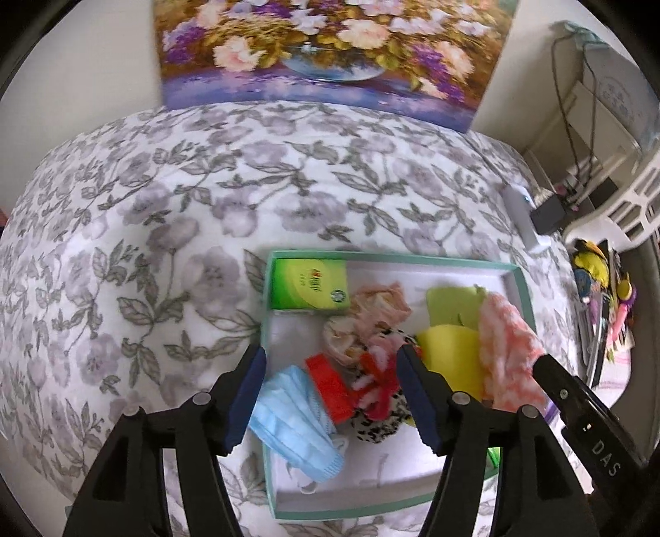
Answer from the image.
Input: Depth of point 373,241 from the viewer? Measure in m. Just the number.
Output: 0.267
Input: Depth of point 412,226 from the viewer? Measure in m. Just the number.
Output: 0.283
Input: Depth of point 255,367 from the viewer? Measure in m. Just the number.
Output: 0.097
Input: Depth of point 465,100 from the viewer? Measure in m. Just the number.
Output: 0.328
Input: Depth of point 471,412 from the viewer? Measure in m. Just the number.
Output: 0.065
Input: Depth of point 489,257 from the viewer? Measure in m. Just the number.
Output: 0.285
